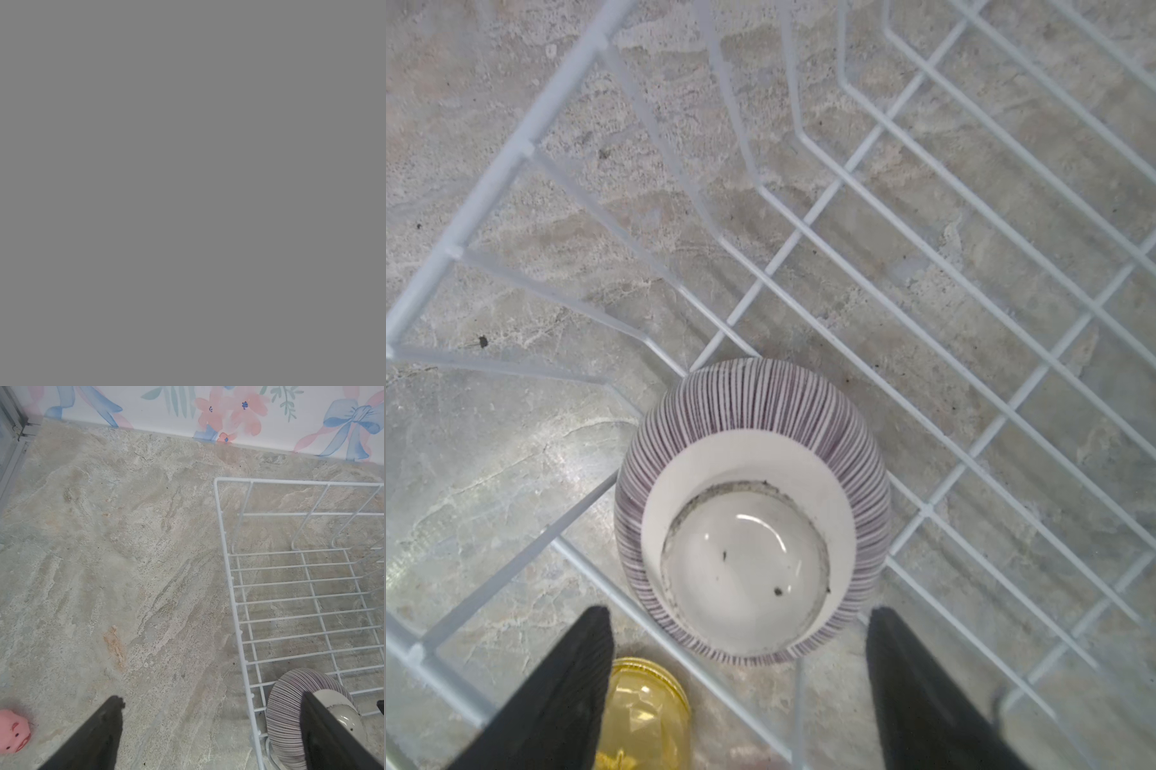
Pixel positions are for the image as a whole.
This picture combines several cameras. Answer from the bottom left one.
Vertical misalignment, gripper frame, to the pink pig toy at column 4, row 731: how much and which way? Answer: 13.8 centimetres down
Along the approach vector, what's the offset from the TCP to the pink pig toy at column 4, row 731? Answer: ~7.4 centimetres
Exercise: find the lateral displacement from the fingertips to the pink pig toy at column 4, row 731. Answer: 20.5 centimetres left
